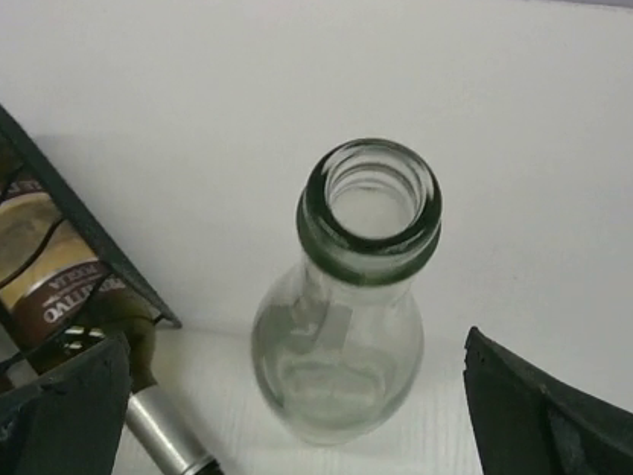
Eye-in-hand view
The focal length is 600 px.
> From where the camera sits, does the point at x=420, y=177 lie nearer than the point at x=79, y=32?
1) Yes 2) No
1
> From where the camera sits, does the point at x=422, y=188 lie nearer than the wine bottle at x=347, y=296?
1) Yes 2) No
1
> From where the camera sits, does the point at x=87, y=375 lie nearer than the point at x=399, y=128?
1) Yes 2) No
1
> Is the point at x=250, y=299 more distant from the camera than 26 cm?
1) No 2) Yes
2
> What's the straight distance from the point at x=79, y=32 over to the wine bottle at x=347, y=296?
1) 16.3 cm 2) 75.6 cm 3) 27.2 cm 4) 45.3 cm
4
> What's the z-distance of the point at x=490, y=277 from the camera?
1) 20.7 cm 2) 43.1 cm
2
